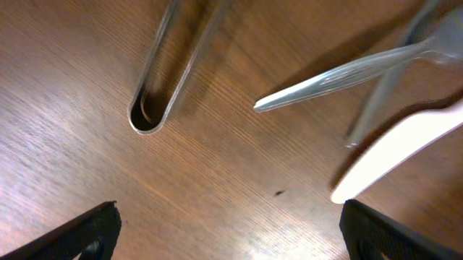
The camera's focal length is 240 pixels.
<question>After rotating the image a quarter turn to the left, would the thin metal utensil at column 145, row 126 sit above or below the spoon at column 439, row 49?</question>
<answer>Below.</answer>
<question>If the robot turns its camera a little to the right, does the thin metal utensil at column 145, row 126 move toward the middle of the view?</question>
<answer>No.</answer>
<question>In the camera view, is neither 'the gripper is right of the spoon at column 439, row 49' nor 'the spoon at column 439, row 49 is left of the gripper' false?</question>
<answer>No.</answer>
